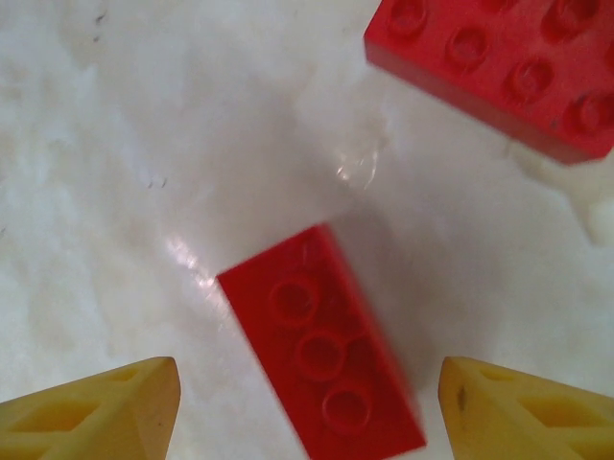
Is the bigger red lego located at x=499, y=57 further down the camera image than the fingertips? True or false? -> False.
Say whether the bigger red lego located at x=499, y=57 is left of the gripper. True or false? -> false
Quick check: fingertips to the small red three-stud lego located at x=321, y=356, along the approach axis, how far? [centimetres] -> I'd say 0.7 centimetres.
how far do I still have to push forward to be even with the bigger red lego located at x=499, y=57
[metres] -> Looks like 0.027 metres.
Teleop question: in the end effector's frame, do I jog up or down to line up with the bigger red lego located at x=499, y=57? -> The gripper should go up.
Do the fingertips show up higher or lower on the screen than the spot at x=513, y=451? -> The fingertips are higher in the frame.
